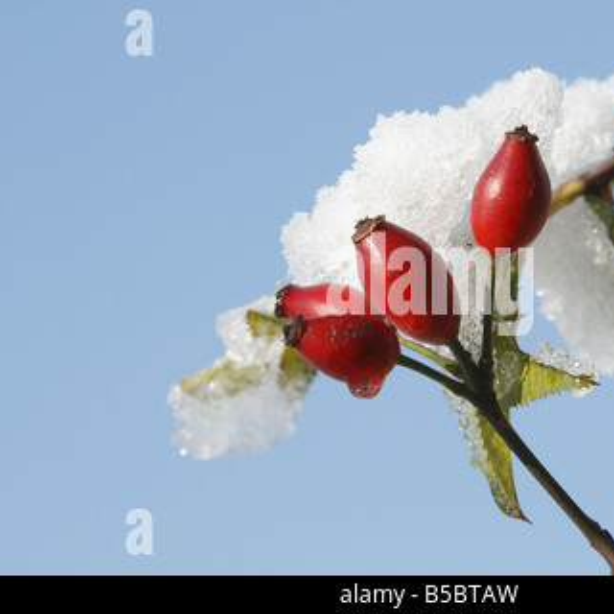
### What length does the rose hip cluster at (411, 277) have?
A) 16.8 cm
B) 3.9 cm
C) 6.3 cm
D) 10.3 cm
B

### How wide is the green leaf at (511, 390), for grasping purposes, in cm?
2.1 cm

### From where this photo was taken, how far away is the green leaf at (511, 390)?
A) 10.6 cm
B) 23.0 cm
B

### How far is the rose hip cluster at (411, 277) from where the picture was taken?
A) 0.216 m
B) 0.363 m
A

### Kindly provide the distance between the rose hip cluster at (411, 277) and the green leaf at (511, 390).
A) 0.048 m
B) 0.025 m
B

